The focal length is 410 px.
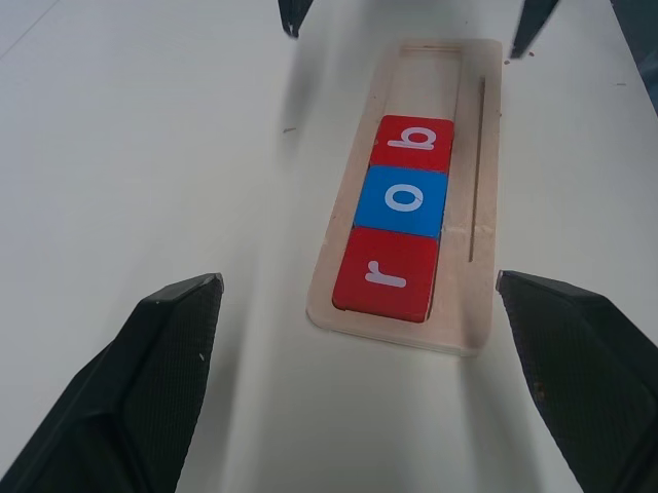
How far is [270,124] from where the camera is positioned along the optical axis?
18.6cm

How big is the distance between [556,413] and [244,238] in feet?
0.368

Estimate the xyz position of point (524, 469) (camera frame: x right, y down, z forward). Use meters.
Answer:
(0.049, 0.055, 0.100)

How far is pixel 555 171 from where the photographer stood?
5.99 inches

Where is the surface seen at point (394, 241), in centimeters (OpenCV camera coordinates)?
(2.1, -0.2, 12.9)

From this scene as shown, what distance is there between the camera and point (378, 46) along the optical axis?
8.29 inches

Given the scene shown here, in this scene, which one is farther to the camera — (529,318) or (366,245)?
(366,245)

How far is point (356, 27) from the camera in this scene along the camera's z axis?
0.223 metres

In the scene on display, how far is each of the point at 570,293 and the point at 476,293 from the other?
0.151ft

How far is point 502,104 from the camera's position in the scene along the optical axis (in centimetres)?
17.5

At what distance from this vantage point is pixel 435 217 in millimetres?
132

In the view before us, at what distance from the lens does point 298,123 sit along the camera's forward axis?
0.184 m

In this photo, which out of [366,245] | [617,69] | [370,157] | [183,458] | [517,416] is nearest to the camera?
[183,458]

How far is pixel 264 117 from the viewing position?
0.621 ft

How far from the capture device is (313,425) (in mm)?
113

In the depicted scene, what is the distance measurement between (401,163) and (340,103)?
0.195 ft

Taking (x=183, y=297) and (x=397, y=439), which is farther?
(x=397, y=439)

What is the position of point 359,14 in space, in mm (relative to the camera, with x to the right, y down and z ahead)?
(18, -135, 230)

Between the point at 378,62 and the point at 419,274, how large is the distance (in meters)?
0.128

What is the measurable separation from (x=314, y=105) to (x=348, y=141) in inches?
1.22

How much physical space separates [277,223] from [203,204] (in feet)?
0.112

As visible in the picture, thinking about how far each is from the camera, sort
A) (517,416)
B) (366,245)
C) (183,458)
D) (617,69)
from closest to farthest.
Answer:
(183,458), (517,416), (366,245), (617,69)

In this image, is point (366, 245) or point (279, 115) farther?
point (279, 115)
